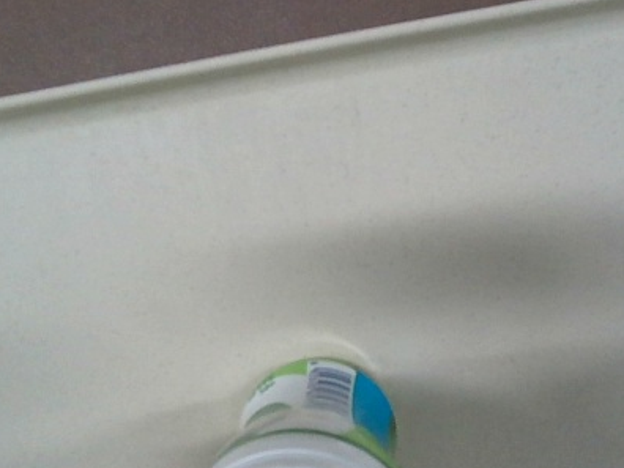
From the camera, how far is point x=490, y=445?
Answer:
Its depth is about 19.6 cm.
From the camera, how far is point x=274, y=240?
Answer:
Its depth is about 19.6 cm.
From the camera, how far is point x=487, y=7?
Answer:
Its depth is about 18.6 cm.
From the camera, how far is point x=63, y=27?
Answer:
Its depth is about 19.6 cm.
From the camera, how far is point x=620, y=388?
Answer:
Its depth is about 19.1 cm.
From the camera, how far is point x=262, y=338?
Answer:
Its depth is about 19.9 cm.
